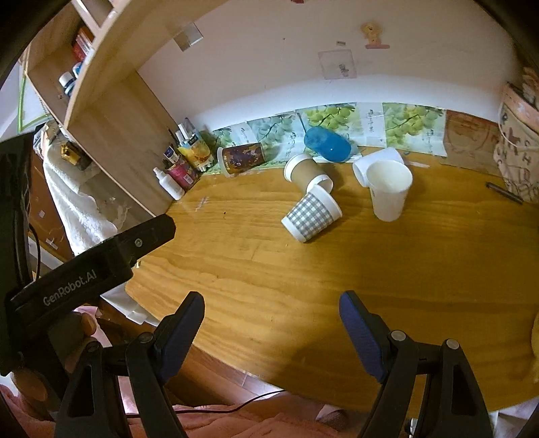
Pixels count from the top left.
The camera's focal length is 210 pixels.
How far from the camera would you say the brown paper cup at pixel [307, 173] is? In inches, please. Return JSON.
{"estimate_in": 14.6}
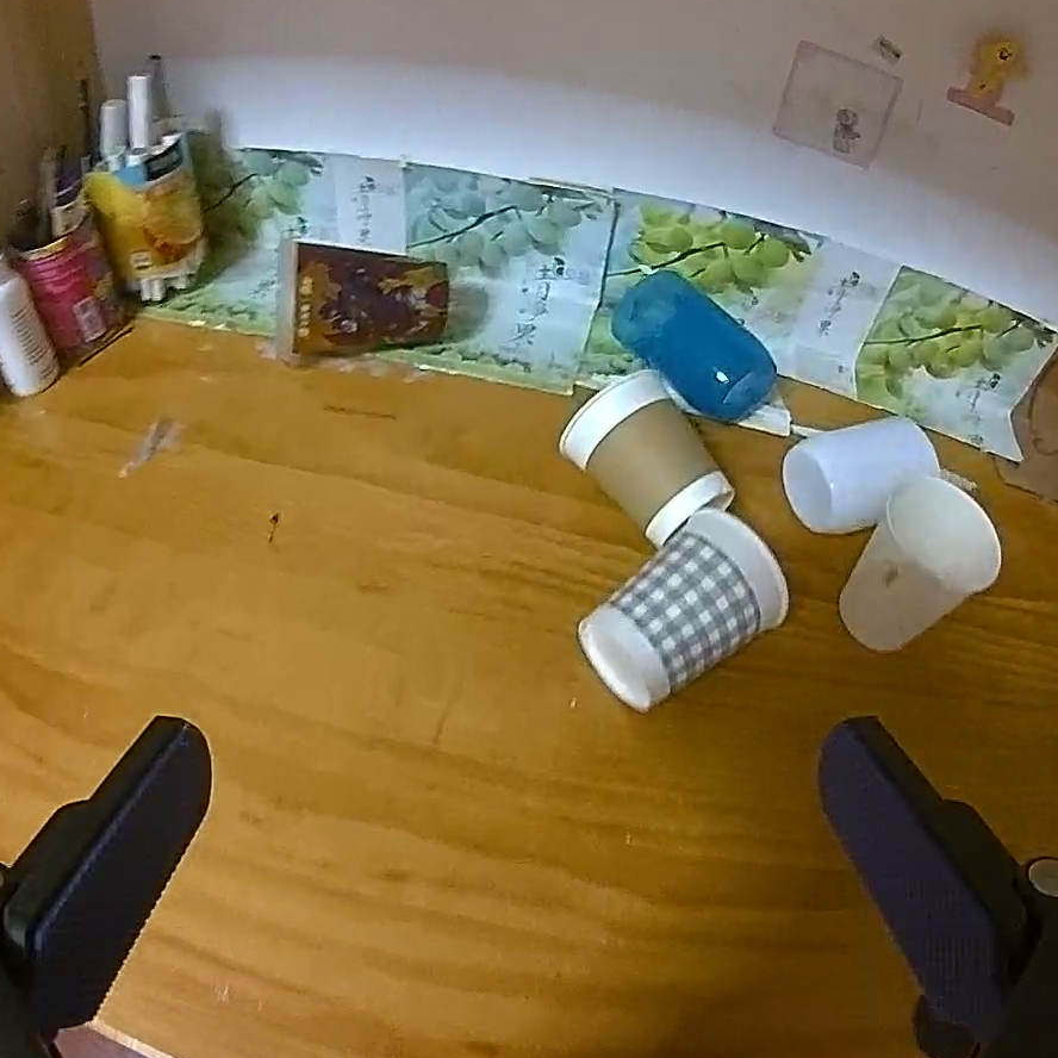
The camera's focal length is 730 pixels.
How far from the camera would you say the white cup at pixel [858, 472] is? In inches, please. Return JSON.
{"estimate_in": 15.5}
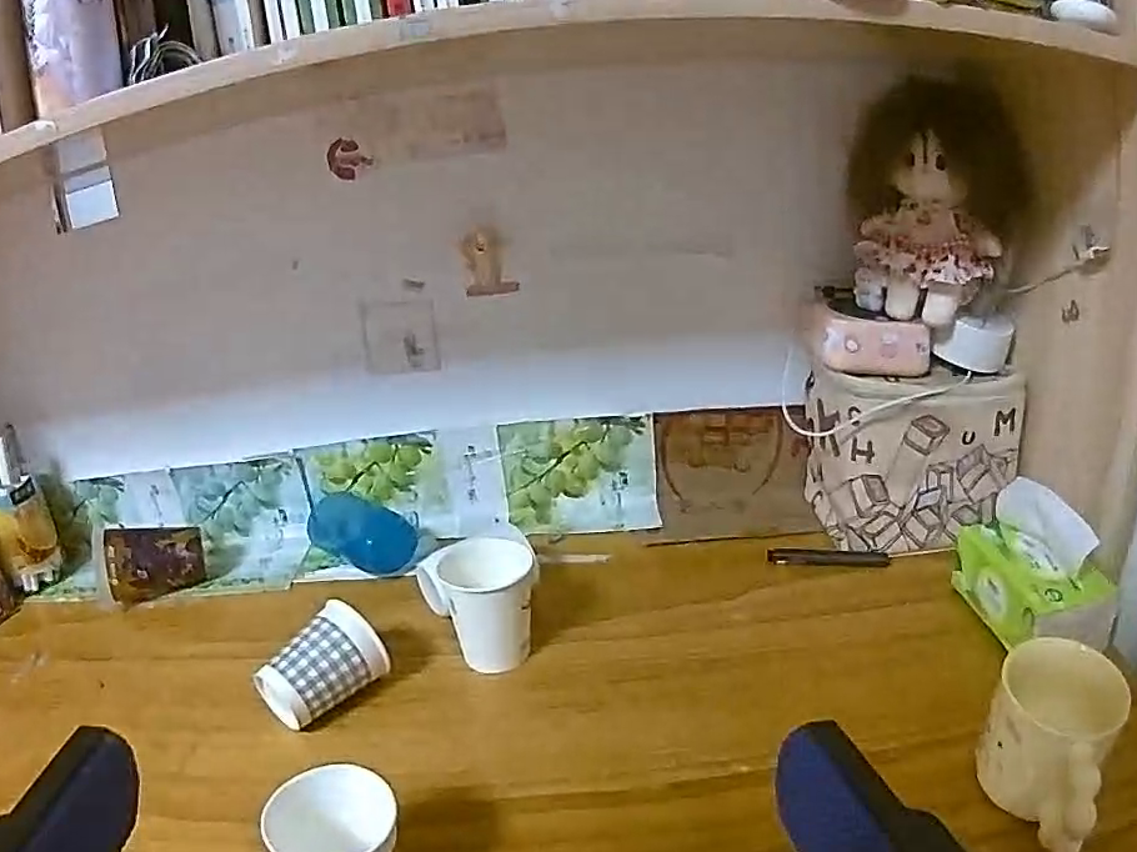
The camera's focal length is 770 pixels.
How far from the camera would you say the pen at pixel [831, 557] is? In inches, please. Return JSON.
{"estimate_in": 25.0}
